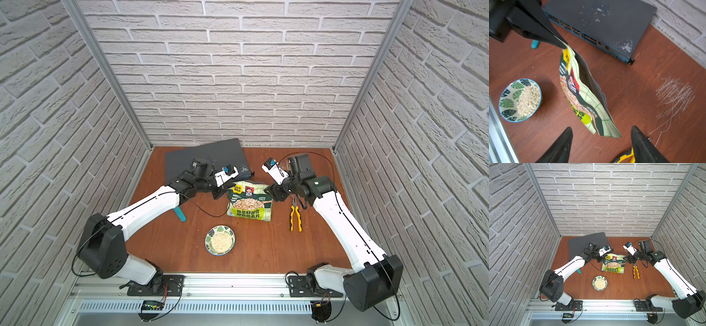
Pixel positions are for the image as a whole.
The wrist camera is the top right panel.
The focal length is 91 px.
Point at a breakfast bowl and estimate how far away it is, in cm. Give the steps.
Position in the image: (507, 102)
Endpoints: (506, 87), (533, 113)
Size in pixels = √((533 - 506)² + (113 - 87)²) = 37 px
Physical size ≈ 11.8 cm
Distance from the camera = focal length × physical size / size in pixels = 91 × 11.8 / 37 = 29.0 cm
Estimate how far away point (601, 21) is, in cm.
39.1
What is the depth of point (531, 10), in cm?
13.2
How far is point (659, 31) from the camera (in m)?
0.468
